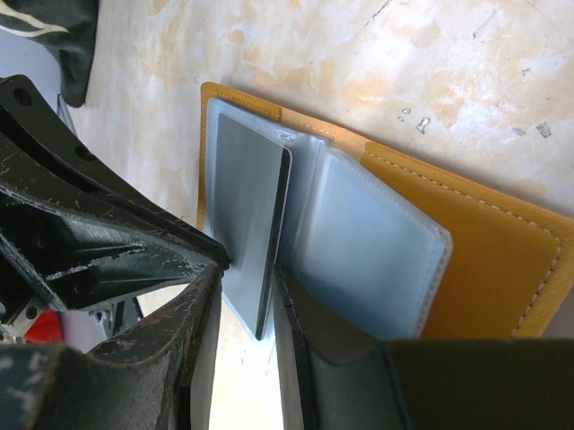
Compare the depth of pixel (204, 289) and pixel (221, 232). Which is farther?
pixel (221, 232)
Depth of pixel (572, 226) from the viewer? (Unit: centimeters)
8.0cm
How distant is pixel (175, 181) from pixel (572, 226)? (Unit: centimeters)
21.1cm
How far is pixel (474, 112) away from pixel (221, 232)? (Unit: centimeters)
12.3cm
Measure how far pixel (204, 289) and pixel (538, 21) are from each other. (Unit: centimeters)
10.2cm
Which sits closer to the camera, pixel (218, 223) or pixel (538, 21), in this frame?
pixel (538, 21)
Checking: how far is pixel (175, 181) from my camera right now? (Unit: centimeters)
24.6cm
